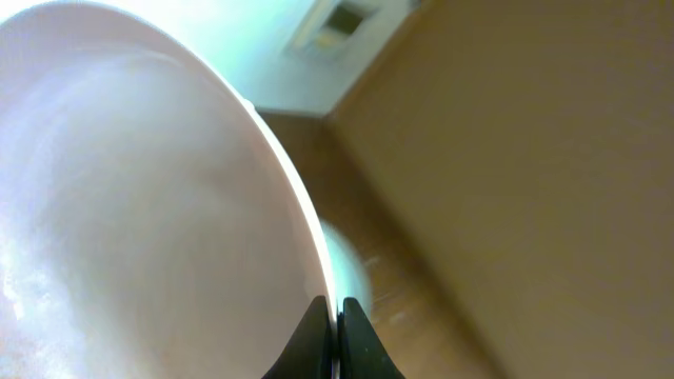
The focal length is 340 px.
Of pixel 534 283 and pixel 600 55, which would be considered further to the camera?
pixel 534 283

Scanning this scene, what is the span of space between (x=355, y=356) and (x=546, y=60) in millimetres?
670

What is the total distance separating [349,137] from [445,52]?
0.276m

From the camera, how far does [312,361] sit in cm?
6.0

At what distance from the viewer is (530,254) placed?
60.8 cm

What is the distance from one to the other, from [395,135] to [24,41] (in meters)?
0.678

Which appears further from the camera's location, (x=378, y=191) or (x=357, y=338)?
(x=378, y=191)

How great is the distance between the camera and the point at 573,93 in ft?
1.823

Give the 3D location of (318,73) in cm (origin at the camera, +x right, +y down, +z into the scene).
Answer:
(-3.1, -22.9, 68.0)

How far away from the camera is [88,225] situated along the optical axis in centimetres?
13.2

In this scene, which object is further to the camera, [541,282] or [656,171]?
[541,282]

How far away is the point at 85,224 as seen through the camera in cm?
13.2

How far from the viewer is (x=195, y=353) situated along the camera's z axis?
128 millimetres

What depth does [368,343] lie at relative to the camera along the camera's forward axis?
0.066m

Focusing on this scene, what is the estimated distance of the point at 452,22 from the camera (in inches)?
25.90

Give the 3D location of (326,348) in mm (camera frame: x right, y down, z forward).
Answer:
(-1, 33, 70)

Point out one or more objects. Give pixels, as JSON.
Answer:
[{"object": "white plate", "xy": [138, 212]}]

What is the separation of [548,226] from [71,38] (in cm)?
67.3
